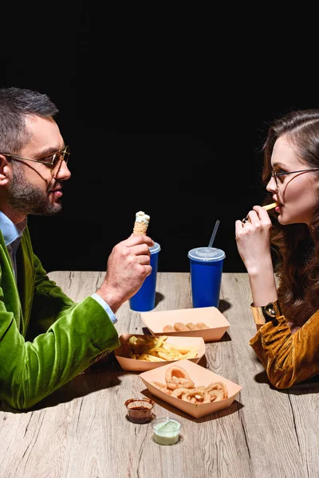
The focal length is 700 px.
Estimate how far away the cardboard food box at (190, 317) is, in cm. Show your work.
Opposite edges: (146, 328), (229, 323)
Real size ≈ 31.8 cm
Size in the image = √((229 − 146)² + (328 − 323)²) = 83 px
Distance = focal length × real size / size in the image = 700 × 31.8 / 83 = 268.2 cm
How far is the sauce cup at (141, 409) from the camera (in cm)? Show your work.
Opposite edges: (124, 405), (154, 405)
Real size ≈ 8.6 cm
Size in the image = 154 − 124 = 30 px
Distance = focal length × real size / size in the image = 700 × 8.6 / 30 = 200.7 cm
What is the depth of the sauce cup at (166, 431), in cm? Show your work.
Opposite edges: (152, 431), (180, 431)
Real size ≈ 7.8 cm
Size in the image = 180 − 152 = 28 px
Distance = focal length × real size / size in the image = 700 × 7.8 / 28 = 195.0 cm
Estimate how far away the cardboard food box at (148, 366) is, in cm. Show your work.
Opposite edges: (114, 352), (204, 355)
Real size ≈ 30.8 cm
Size in the image = √((204 − 114)² + (355 − 352)²) = 90 px
Distance = focal length × real size / size in the image = 700 × 30.8 / 90 = 239.6 cm
